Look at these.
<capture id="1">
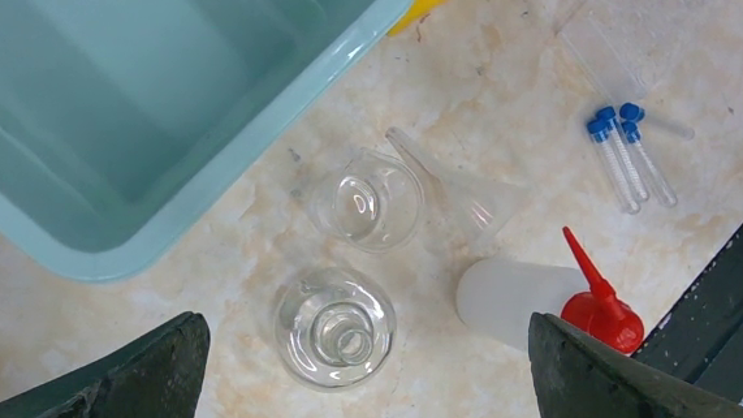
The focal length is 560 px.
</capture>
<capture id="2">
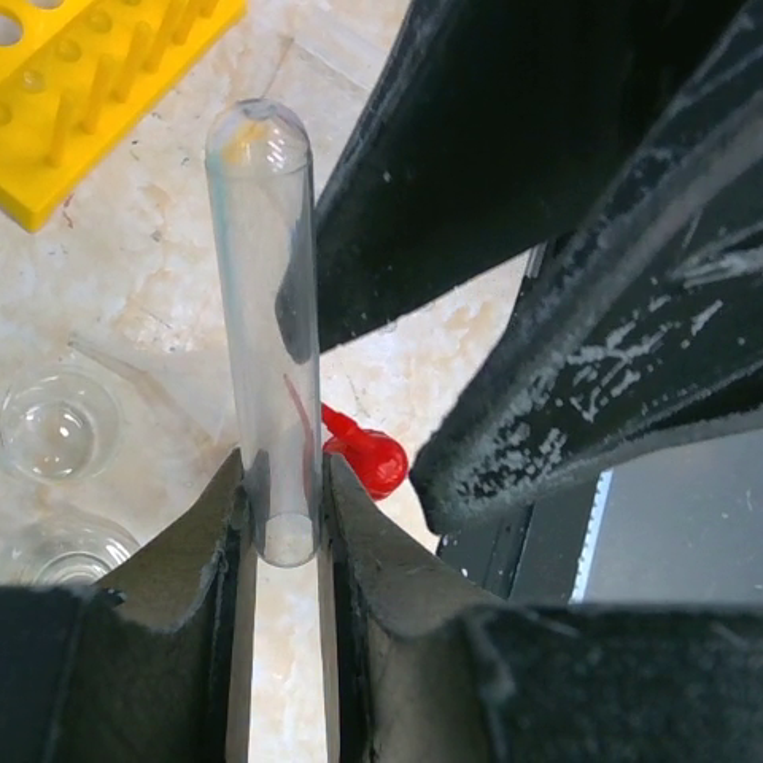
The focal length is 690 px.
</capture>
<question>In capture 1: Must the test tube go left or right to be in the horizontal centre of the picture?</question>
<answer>Left</answer>
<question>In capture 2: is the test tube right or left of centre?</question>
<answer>Left</answer>
